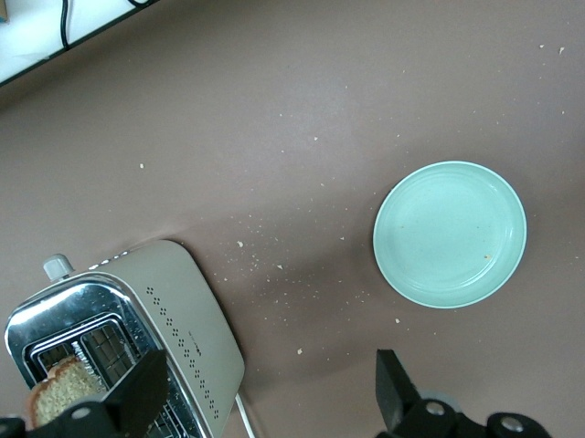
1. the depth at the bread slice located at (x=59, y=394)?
Along the camera's viewing axis, the bread slice located at (x=59, y=394) is 34.1 centimetres out.
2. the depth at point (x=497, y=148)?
Along the camera's viewing axis, point (x=497, y=148) is 46.3 centimetres out.
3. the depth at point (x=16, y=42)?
Along the camera's viewing axis, point (x=16, y=42) is 48.0 centimetres out.
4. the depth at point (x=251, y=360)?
Along the camera's viewing axis, point (x=251, y=360) is 53.6 centimetres out.
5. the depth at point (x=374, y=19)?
Along the camera's viewing axis, point (x=374, y=19) is 44.6 centimetres out.
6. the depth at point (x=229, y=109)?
Along the camera's viewing axis, point (x=229, y=109) is 47.6 centimetres out.
